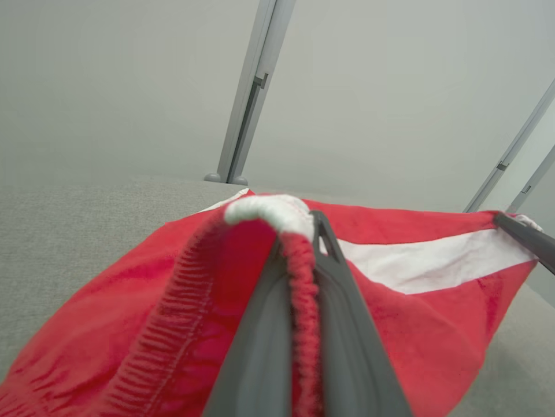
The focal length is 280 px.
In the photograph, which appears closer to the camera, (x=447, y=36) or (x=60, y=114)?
(x=60, y=114)

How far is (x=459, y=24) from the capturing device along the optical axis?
0.682m

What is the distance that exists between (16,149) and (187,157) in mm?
302

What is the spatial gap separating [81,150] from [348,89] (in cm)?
61.0

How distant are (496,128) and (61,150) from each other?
4.368 feet

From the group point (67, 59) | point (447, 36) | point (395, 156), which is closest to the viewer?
point (67, 59)

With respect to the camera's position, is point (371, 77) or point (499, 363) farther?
point (371, 77)

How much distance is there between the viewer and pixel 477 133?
3.128ft

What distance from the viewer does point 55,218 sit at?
254 millimetres

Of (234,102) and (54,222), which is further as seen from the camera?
(234,102)

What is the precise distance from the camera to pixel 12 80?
0.502m

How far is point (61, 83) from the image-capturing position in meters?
0.527

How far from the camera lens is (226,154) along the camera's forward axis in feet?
2.321

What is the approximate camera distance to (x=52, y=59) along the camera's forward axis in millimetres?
503

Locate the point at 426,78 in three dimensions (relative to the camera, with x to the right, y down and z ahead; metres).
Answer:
(0.427, -0.373, 0.750)

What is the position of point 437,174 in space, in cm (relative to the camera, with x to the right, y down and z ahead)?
(60.5, -13.0, 100.4)

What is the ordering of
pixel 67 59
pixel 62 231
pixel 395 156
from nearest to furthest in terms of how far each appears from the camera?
pixel 62 231 < pixel 67 59 < pixel 395 156

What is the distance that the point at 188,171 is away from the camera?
0.693m

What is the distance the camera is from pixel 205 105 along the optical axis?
2.043 ft

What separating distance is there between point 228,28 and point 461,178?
1020 mm

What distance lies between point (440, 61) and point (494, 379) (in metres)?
0.801

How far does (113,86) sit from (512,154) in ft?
4.642

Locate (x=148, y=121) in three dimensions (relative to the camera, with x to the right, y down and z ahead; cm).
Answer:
(-26.4, -17.9, 60.9)
